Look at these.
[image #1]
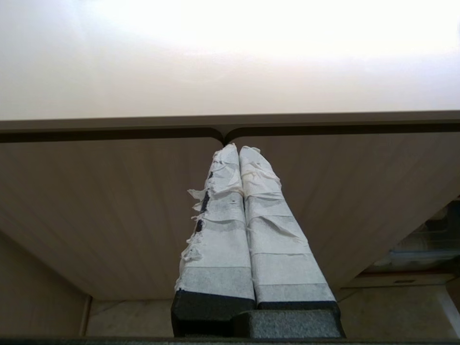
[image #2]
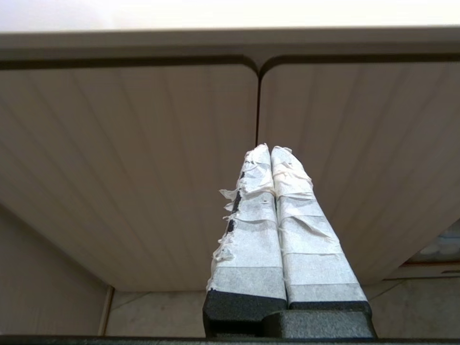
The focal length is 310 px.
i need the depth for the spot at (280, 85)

32.8cm.

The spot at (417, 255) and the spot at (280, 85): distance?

86.6cm.

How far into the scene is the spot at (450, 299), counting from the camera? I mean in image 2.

98.9cm.

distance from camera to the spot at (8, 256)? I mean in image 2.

62.2cm.

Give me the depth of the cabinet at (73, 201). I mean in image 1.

49.5cm.

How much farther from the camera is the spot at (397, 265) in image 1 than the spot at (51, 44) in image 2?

75.4cm.

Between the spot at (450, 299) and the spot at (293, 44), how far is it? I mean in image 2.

111.0cm.

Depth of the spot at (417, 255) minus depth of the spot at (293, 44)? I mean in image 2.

62.9cm.

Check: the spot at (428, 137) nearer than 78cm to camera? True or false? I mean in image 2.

True.

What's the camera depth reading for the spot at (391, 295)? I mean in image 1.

116.2cm.

